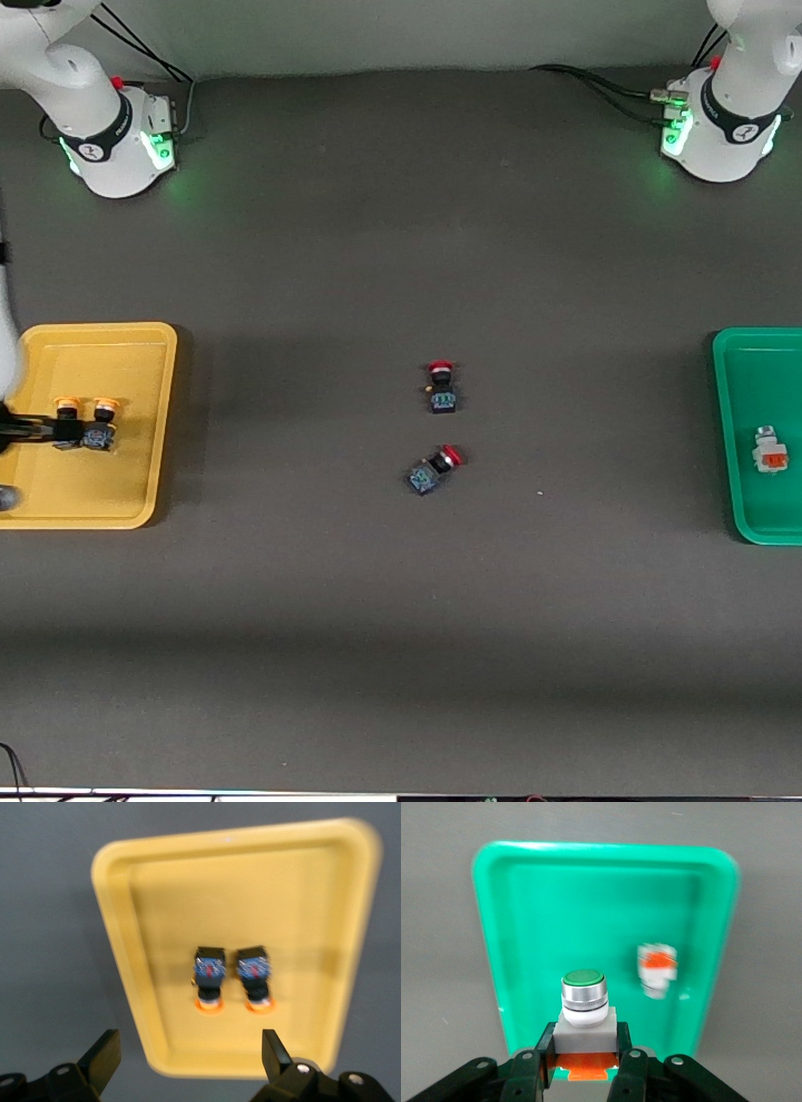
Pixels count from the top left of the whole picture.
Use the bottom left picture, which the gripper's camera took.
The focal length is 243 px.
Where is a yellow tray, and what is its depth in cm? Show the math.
Location: (156, 884)
Edge pixels: (118, 967), (362, 942)
Apparent span = sqrt((362 - 118)^2 + (967 - 942)^2) = 245 px
True span: about 28.7 cm
Distance = focal length * true span / apparent span = 243 * 28.7 / 245 = 28.5 cm
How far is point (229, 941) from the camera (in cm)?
29.2
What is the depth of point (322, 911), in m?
0.264
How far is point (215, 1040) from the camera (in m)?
0.370
